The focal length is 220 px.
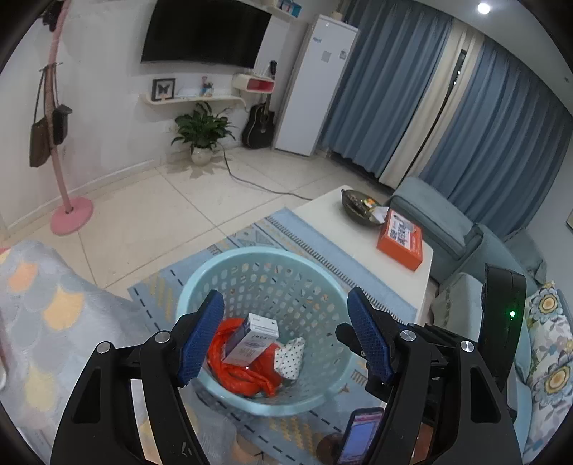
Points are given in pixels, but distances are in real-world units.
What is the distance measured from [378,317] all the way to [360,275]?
0.72m

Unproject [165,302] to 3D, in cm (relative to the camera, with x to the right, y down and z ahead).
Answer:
(-30.5, 16.5, 47.8)

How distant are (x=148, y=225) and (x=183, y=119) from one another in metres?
0.91

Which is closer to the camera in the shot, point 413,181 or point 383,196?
point 413,181

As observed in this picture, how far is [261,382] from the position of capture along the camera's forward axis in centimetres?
35.1

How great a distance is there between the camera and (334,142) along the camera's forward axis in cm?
251.9

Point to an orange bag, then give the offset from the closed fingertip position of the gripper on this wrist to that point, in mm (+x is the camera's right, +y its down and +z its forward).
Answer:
(247, 372), offset (-74, 224, 229)

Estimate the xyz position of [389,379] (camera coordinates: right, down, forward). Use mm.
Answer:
(38, 52, 62)

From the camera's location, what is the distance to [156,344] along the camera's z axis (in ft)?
0.22

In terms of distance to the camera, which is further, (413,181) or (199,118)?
(413,181)

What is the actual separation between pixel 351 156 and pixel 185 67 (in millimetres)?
2055

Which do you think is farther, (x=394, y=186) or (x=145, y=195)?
(x=394, y=186)

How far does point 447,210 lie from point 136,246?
2344mm

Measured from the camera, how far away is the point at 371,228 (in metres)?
1.02

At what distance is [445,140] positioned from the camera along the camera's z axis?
1.71 metres

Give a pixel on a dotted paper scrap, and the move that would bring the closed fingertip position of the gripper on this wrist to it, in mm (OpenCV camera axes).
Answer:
(290,358), offset (8, 189, 234)

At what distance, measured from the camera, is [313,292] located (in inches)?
15.08

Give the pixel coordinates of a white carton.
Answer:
[253,340]

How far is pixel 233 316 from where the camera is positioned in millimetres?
431

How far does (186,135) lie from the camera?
1.49 meters
